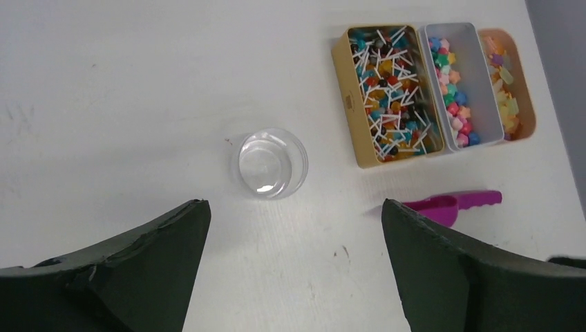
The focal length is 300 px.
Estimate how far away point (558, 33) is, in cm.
59.6
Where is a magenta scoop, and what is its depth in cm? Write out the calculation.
Location: (440, 207)
Opposite edges: (451, 193), (456, 219)
Size in pixels = sqrt((456 - 451)^2 + (219 - 193)^2) = 26 px
Actual size ≈ 3.8 cm
Depth = focal length * actual size / size in pixels = 300 * 3.8 / 26 = 43.8 cm
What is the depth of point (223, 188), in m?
0.374
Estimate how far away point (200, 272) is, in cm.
35.3
